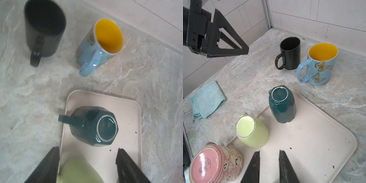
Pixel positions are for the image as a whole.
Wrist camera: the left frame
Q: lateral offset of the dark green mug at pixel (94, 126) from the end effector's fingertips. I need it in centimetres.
Right: 1.4 cm
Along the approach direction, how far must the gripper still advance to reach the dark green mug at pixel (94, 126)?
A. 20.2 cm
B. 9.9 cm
B
